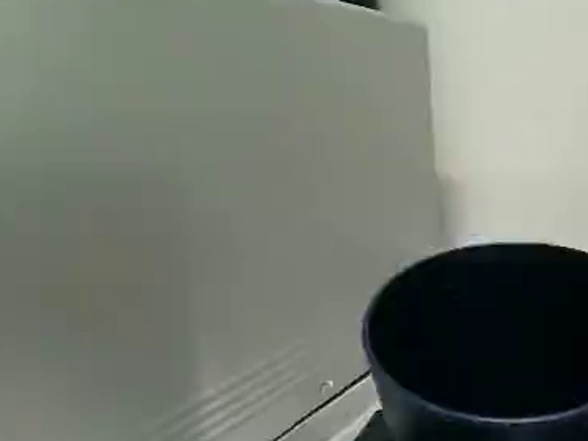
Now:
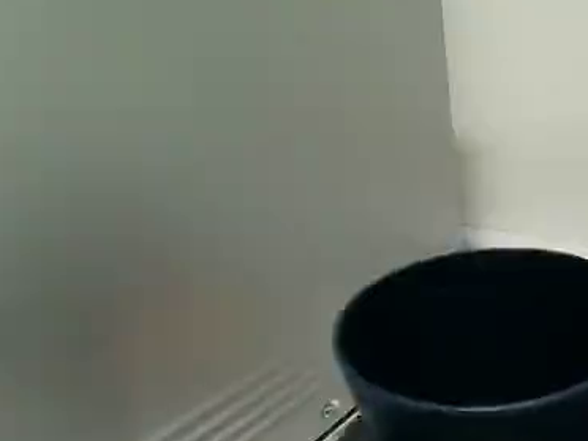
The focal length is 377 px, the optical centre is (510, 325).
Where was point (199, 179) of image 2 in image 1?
[248, 222]
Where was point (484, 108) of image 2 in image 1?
[463, 155]
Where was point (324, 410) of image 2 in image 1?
[321, 387]
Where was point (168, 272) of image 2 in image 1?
[223, 283]
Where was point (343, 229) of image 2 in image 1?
[343, 254]
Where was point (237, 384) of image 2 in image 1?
[260, 363]
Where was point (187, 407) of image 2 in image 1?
[225, 376]
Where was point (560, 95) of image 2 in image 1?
[522, 152]
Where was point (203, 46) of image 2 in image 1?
[257, 135]
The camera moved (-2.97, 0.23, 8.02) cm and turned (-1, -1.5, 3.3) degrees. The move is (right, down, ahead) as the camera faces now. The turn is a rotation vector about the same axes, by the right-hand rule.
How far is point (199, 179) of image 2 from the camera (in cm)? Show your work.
In image 1: (248, 222)
Lens distortion: small
With the camera's turn undone = (248, 222) rotated by (1, 1.5, -3.3) degrees = (256, 232)
Disparity in x = 256 - 199 = 57 px
Pixels from centre = 256 - 510 = -254 px
Depth = (focal length * move right - pixels from centre * move ahead) / disparity = (377 * (-2.97) - (-254) * 8.02) / 57 = (-1119.69 - (-2037.08)) / 57 = 917.39 / 57 = 16.1 cm
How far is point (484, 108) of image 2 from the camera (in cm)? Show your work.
In image 1: (463, 155)
Lens distortion: small
With the camera's turn undone = (463, 155) rotated by (1, 1.5, -3.3) degrees = (463, 150)
Disparity in y = 150 - 108 = 42 px
Pixels from centre = 150 - 325 = -175 px
Depth = (focal length * move down - pixels from centre * move ahead) / disparity = (377 * 0.23 - (-175) * 8.02) / 42 = (86.71 - (-1403.5)) / 42 = 1490.21 / 42 = 35.5 cm
